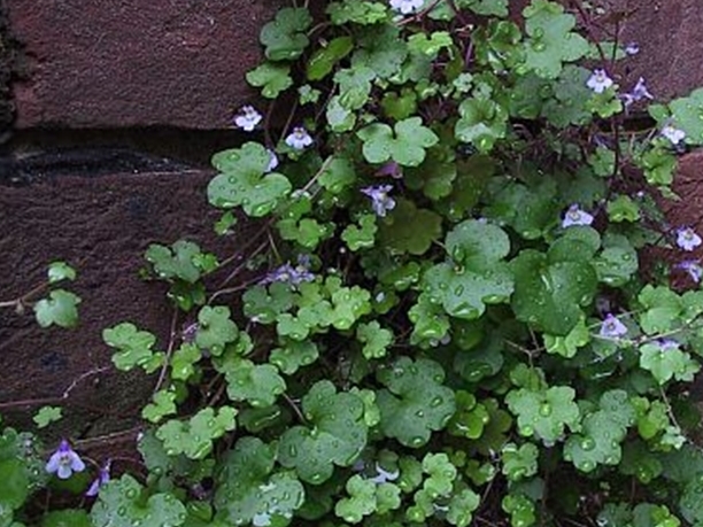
the green leaf near (324,434) aperture needed - 0.03 m.
line length the green leaf near (324,434) to the red brick near (134,8) - 0.13 m.
estimated depth of the green leaf near (324,434) - 0.51 m.
